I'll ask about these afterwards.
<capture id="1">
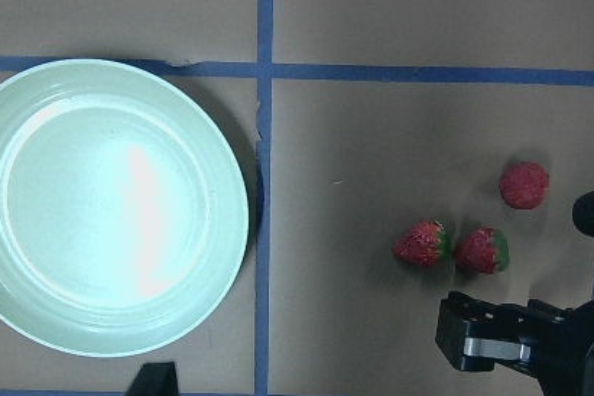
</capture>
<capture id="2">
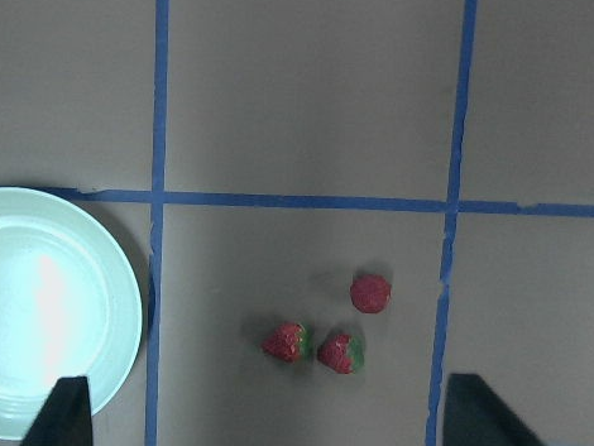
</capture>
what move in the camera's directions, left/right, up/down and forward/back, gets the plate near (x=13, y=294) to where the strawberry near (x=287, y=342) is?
right by 21.6 centimeters, down by 3.6 centimeters and back by 1.3 centimeters
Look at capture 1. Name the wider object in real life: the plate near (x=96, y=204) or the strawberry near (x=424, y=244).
the plate
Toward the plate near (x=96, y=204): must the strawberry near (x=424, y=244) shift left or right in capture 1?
left
